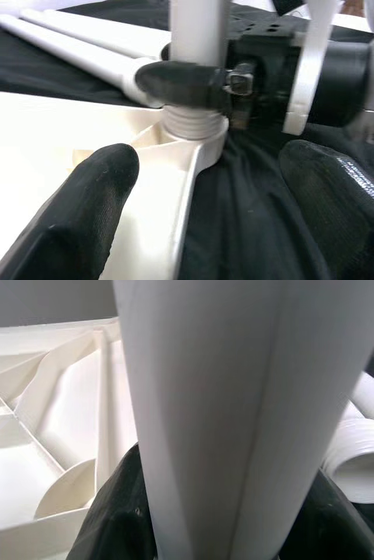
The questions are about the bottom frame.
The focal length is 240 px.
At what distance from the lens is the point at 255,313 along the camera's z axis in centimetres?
4.2

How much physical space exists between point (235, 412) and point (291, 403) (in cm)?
1.2

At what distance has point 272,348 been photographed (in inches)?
1.74

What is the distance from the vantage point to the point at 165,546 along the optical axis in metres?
0.062

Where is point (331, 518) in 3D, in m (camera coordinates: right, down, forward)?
(0.035, 0.025, 0.057)

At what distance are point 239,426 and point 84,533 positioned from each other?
0.144 feet

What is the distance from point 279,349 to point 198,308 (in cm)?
1.7

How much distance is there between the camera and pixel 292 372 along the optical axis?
0.046 m

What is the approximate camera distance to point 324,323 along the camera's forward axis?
0.044 meters

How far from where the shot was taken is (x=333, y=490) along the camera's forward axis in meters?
0.061

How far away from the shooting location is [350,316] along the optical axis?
44 millimetres

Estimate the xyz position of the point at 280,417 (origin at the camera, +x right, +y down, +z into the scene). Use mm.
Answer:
(20, 0, 49)

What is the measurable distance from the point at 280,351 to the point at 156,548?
0.058 m

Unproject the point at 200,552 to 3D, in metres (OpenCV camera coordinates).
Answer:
(0.003, 0.034, 0.058)

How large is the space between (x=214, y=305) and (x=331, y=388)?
0.032 m

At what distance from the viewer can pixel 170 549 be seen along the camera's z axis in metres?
0.061

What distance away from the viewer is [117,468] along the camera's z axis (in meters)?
0.069
